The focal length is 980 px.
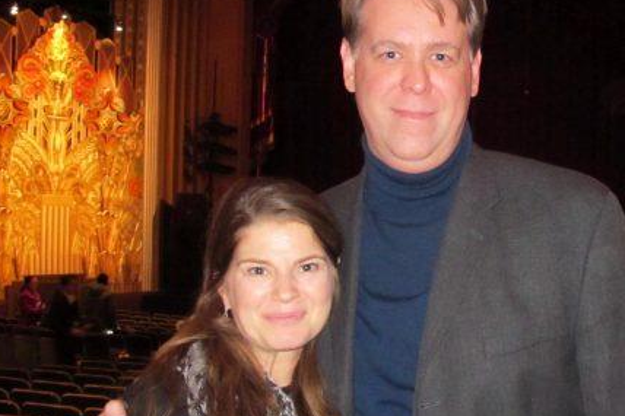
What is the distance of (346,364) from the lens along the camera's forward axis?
1897mm

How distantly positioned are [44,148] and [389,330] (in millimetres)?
14586

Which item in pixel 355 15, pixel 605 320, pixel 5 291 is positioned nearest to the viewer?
pixel 605 320

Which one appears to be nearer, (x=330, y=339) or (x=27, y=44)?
(x=330, y=339)

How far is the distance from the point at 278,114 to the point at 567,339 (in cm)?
1829

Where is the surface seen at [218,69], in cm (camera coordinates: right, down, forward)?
(-171, -252, 1778)

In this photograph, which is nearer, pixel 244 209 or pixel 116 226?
pixel 244 209

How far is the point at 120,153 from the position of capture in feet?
55.0

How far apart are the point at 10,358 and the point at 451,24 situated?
10.1 metres

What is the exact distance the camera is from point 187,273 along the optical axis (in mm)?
16637

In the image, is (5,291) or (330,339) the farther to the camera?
(5,291)

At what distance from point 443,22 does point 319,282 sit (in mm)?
551

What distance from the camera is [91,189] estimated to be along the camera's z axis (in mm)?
16388

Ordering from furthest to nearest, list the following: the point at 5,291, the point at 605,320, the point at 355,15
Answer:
the point at 5,291 → the point at 355,15 → the point at 605,320

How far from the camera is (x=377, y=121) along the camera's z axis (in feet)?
6.30

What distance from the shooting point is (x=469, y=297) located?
176 centimetres

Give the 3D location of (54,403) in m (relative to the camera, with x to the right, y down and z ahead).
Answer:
(-1.66, 1.26, 6.35)

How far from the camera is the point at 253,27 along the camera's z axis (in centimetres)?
1780

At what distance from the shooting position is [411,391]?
5.91 feet

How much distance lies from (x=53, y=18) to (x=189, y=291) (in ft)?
16.5

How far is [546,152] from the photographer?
19.7 meters

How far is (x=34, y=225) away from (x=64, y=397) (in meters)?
9.55

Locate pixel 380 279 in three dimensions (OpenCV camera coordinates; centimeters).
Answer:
(13, 14, 191)
